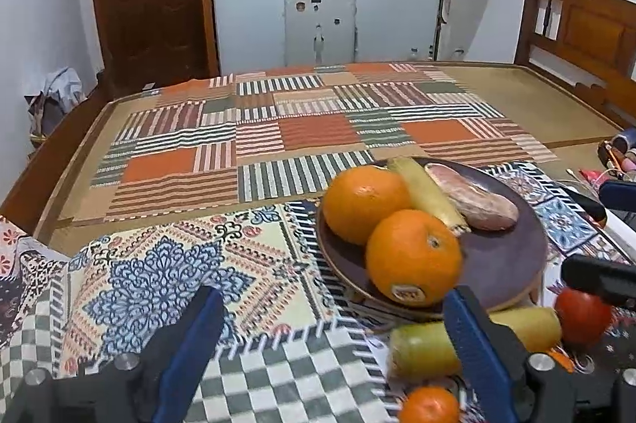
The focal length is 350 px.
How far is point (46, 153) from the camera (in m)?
0.624
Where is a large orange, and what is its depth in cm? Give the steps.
Position in the image: (361, 195)
Endpoints: (330, 227), (394, 172)
Span in the image = √((394 − 330)² + (227 − 172)²) = 84 px
Actual span ≈ 6.3 cm
Distance from the camera = focal length × actual span ÷ span in the image = 350 × 6.3 ÷ 84 = 26.2 cm
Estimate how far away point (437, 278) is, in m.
0.196
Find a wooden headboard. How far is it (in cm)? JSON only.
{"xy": [599, 30], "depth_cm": 101.1}
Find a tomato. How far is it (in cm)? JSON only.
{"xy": [583, 313], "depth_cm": 18.4}
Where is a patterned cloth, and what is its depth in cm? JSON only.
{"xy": [247, 138], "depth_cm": 82.5}
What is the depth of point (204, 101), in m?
1.024
